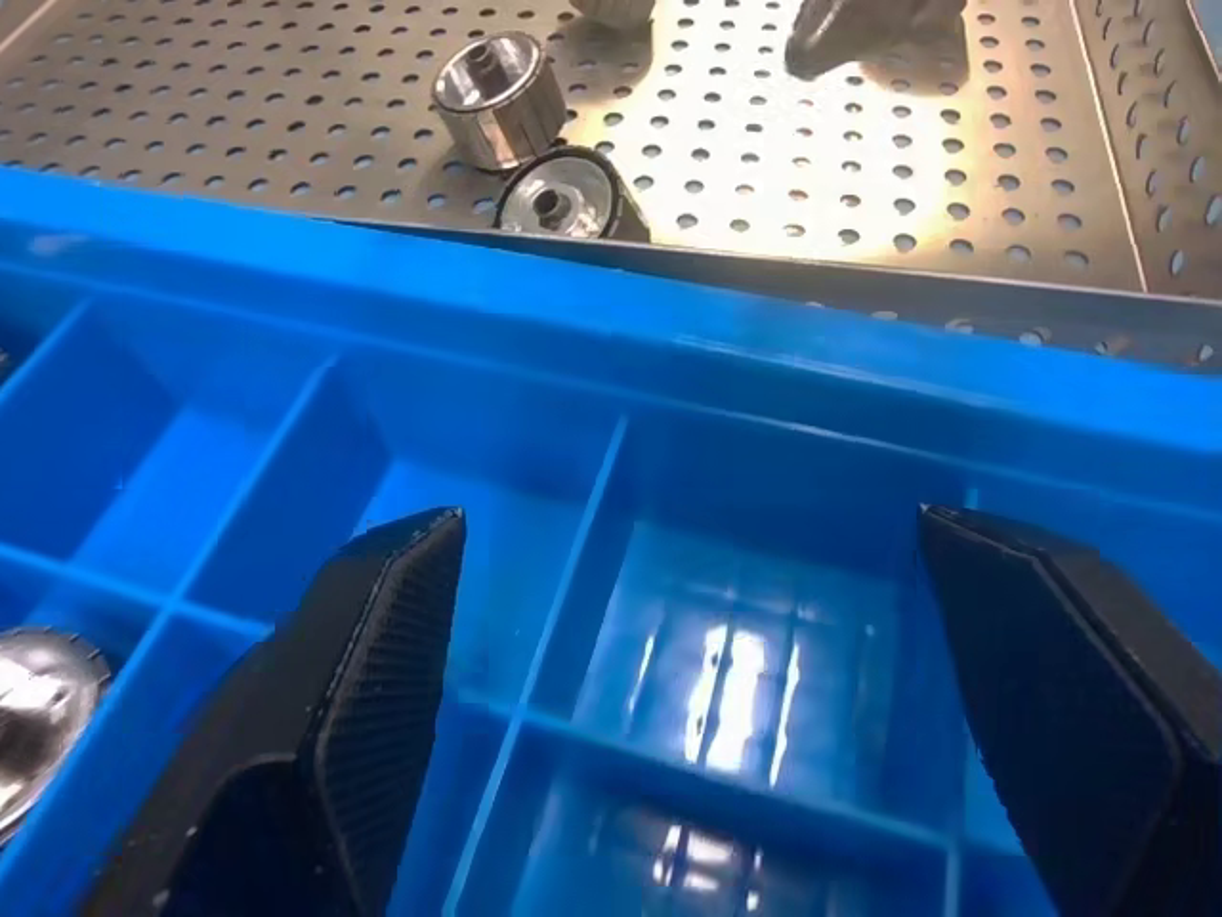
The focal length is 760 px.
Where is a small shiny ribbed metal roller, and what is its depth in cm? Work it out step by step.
Position in the image: (499, 96)
Endpoints: (449, 127), (553, 75)
Size in the image = sqrt((553 - 449)^2 + (127 - 75)^2) = 116 px
Actual size: about 3.7 cm
Depth = focal length * actual size / size in the image = 760 * 3.7 / 116 = 24.2 cm
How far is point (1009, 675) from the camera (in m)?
0.078
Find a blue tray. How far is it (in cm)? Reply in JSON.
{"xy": [701, 717], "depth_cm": 14.6}
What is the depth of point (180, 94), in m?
0.293
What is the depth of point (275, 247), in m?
0.132
